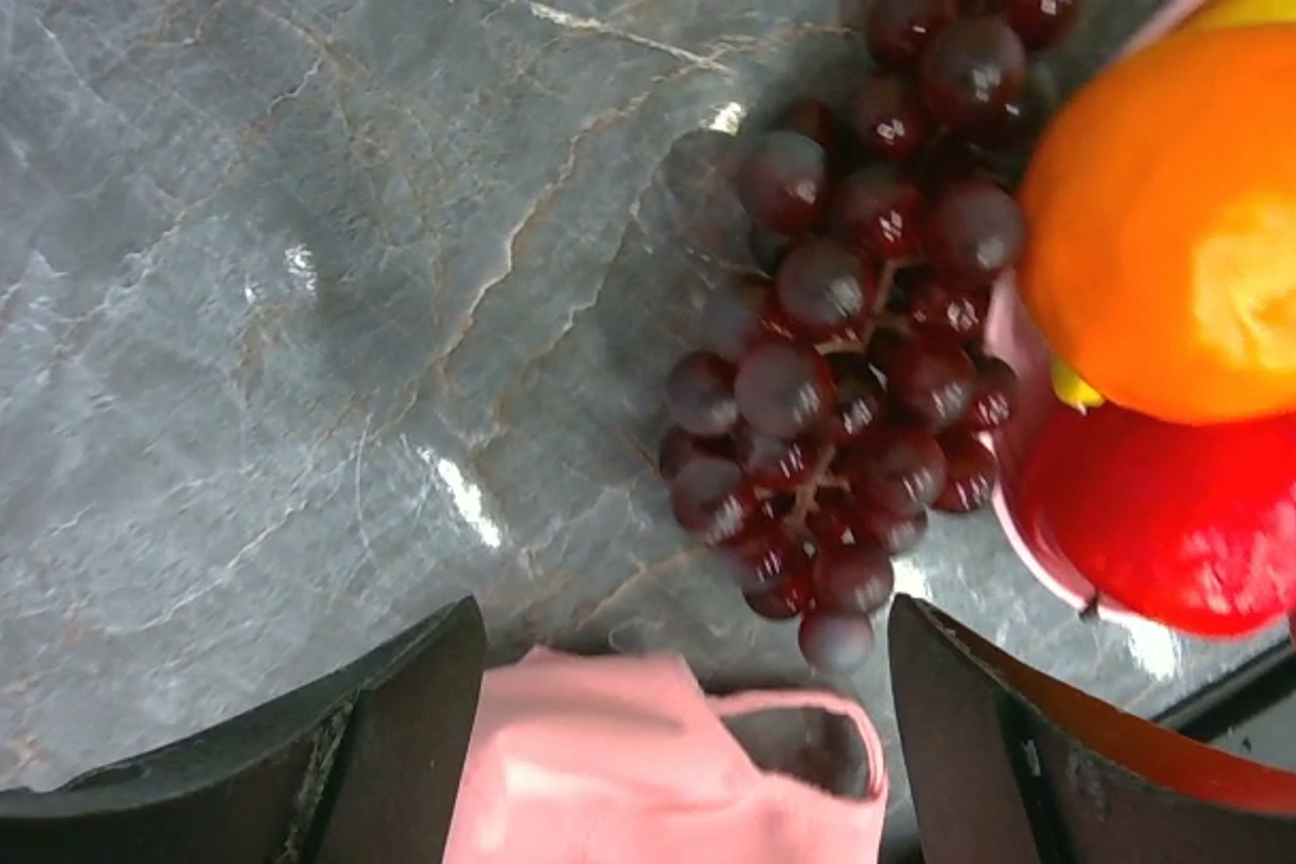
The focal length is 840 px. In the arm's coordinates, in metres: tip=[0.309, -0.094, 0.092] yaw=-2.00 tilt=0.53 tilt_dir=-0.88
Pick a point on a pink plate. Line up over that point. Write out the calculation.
Pink plate: pixel (1014, 339)
Going straight down, the gripper lands at: (605, 458)
Gap right in the picture ≈ 0.108 m
Gap up in the picture ≈ 0.032 m
Picture right, in the arm's axes = (cos(yaw), sin(yaw)) = (cos(-2.00), sin(-2.00)) = (-0.416, -0.909)
Picture up, in the arm's axes = (-sin(yaw), cos(yaw)) = (0.909, -0.416)
Move = gap right · picture right + gap up · picture up = 0.108 · (-0.416, -0.909) + 0.032 · (0.909, -0.416) = (-0.016, -0.111) m
Target = tip + move = (0.309, -0.094) + (-0.016, -0.111) = (0.293, -0.205) m
Distance to move = √((-0.016)² + (-0.111)²) = 0.112 m
Lined up already (within 0.02 m)? 0.112 ≥ 0.02, so no
